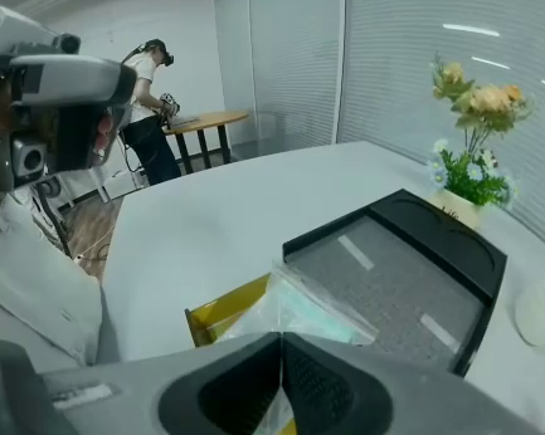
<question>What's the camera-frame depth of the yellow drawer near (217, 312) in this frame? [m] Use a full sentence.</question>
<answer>The yellow drawer near (217, 312) has a depth from the camera of 0.194 m.</answer>
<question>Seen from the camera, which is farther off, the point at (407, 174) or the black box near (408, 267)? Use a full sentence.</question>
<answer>Looking at the point at (407, 174) and the black box near (408, 267), the one further back is the point at (407, 174).</answer>
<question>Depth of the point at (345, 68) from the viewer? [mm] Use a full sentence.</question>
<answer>The point at (345, 68) appears at a camera distance of 812 mm.</answer>
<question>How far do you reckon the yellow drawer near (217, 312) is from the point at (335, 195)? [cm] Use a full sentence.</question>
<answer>The estimated distance from the point at (335, 195) to the yellow drawer near (217, 312) is 36.1 cm.</answer>
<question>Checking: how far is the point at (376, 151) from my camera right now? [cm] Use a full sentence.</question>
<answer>The depth of the point at (376, 151) is 73.4 cm.</answer>
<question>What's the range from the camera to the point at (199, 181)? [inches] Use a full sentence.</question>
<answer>Seen from the camera, the point at (199, 181) lies at a depth of 21.2 in.</answer>
